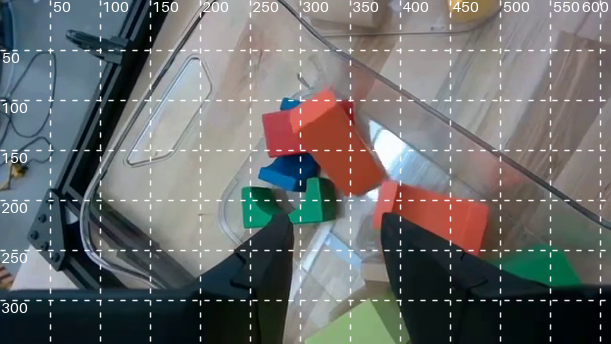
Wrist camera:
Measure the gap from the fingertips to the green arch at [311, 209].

99 mm.

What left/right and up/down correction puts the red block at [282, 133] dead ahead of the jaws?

Left 28 mm and up 10 mm.

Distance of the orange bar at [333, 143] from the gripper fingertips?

95 mm.

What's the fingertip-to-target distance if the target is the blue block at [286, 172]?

110 mm.

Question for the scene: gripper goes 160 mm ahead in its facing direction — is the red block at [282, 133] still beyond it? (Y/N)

N.

